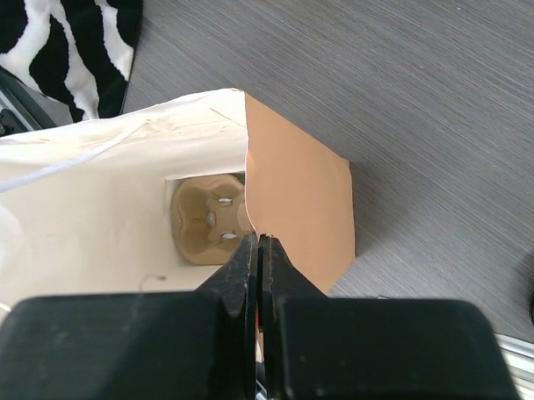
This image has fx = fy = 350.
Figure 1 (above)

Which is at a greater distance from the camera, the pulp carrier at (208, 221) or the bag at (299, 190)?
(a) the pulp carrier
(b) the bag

a

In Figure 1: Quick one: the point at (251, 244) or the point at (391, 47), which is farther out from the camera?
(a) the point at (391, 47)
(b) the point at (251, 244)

a

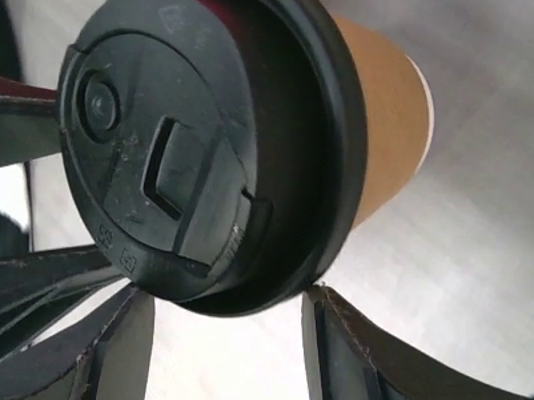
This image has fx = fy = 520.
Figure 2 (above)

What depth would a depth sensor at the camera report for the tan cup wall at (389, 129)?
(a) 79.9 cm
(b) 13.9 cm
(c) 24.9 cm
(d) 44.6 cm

b

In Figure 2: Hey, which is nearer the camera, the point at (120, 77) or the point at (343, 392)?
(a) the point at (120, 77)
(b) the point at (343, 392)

b

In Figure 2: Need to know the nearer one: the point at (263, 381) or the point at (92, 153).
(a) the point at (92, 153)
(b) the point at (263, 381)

a

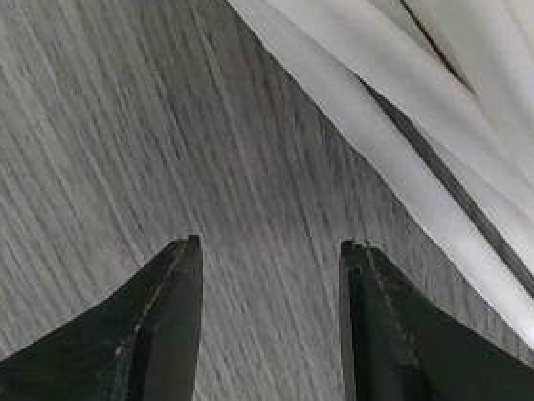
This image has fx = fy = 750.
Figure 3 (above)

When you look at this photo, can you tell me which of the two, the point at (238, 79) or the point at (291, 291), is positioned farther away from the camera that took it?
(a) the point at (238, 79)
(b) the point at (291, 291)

b

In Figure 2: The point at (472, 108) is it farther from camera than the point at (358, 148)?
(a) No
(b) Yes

b

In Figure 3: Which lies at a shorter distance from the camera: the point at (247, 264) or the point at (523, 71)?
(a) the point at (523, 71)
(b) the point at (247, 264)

a

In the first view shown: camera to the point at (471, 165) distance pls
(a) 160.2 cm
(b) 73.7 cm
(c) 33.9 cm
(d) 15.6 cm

c

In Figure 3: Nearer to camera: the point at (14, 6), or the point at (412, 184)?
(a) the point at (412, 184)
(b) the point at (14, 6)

b

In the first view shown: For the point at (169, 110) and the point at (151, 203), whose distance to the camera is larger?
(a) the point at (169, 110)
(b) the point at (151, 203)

b

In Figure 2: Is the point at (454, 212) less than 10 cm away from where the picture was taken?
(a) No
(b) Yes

a

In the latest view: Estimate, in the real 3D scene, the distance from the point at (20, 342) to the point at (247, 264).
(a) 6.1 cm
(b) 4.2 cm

a

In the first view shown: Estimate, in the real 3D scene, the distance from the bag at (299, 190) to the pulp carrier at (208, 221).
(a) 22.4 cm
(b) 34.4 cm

a

